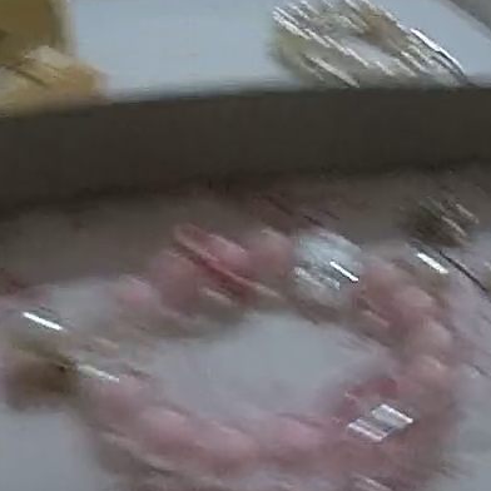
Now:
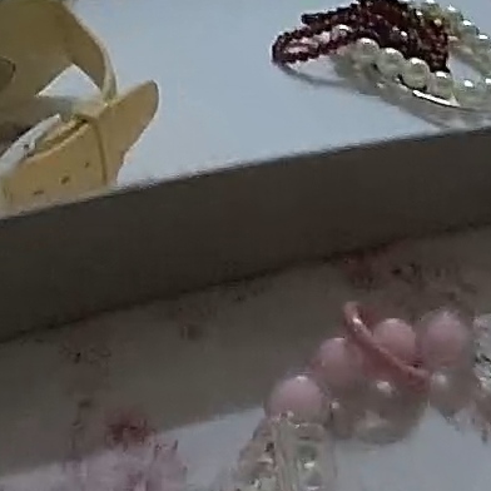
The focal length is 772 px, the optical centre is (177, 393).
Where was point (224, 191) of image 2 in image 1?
[113, 114]
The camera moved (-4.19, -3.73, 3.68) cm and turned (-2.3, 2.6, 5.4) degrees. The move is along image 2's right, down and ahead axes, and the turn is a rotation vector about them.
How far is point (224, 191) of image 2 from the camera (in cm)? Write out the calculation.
Same point in image 1: (113, 114)
Lens distortion: too large to triangulate
Depth ≈ 15.0 cm
